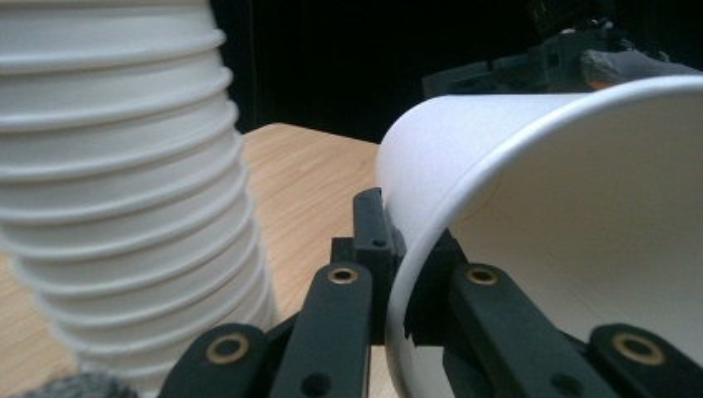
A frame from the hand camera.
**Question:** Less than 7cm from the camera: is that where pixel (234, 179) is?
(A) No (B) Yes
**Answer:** A

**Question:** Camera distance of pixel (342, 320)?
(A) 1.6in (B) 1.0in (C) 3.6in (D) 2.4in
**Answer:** D

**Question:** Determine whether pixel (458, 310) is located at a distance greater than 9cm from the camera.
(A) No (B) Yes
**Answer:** A

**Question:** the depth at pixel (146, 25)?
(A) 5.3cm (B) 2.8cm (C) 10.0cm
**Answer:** C

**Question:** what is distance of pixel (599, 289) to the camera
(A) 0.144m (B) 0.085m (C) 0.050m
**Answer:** A

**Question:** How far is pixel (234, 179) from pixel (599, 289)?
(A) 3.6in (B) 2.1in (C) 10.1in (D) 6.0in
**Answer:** D

